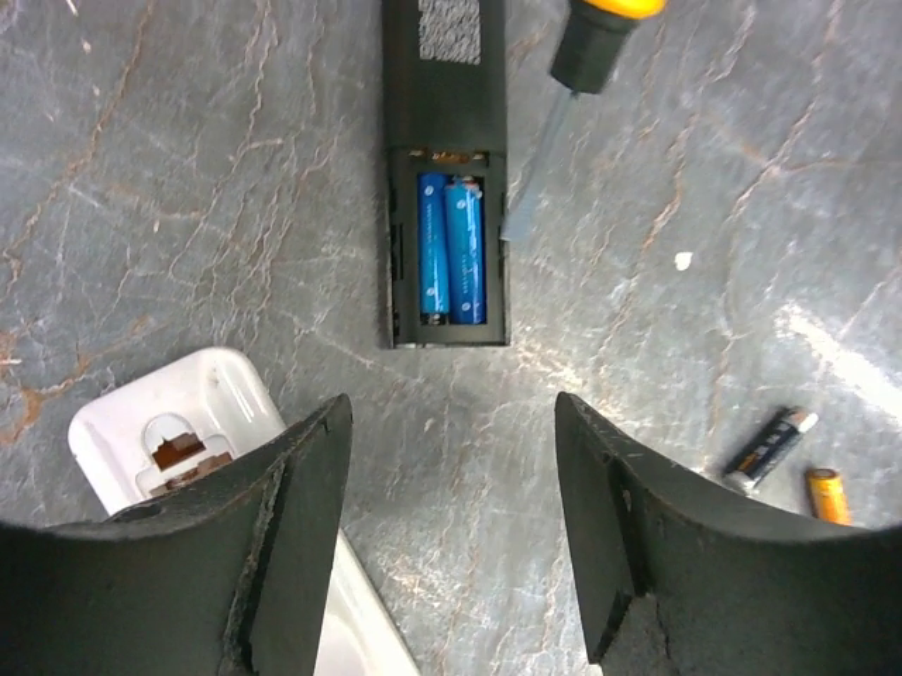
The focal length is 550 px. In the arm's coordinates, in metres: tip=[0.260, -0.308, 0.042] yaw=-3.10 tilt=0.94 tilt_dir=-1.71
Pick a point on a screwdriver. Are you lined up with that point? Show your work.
Screwdriver: pixel (599, 27)
Where the gripper would land if lowered vertically: (428, 404)
Gap right in the picture ≈ 0.014 m
Gap up in the picture ≈ 0.071 m
Picture right, in the arm's axes = (cos(yaw), sin(yaw)) = (cos(-3.10), sin(-3.10)) = (-0.999, -0.042)
Picture up, in the arm's axes = (-sin(yaw), cos(yaw)) = (0.042, -0.999)
Move = gap right × picture right + gap up × picture up = 0.014 × (-0.999, -0.042) + 0.071 × (0.042, -0.999) = (-0.011, -0.072) m
Goal = tip + move = (0.260, -0.308) + (-0.011, -0.072) = (0.249, -0.380) m
Distance to move = √((-0.011)² + (-0.072)²) = 0.073 m
Lined up (within 0.02 m)? 0.073 ≥ 0.02, so no
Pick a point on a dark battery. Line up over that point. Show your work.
Dark battery: pixel (784, 430)
Where the gripper would land if lowered vertically: (428, 404)
Gap right in the picture ≈ 0.136 m
Gap up in the picture ≈ -0.014 m
Picture right, in the arm's axes = (cos(yaw), sin(yaw)) = (cos(-3.10), sin(-3.10)) = (-0.999, -0.042)
Picture up, in the arm's axes = (-sin(yaw), cos(yaw)) = (0.042, -0.999)
Move = gap right × picture right + gap up × picture up = 0.136 × (-0.999, -0.042) + (-0.014) × (0.042, -0.999) = (-0.136, 0.008) m
Goal = tip + move = (0.260, -0.308) + (-0.136, 0.008) = (0.124, -0.300) m
Distance to move = √((-0.136)² + 0.008²) = 0.136 m
Lined up before moving (within 0.02 m)? 0.136 ≥ 0.02, so no
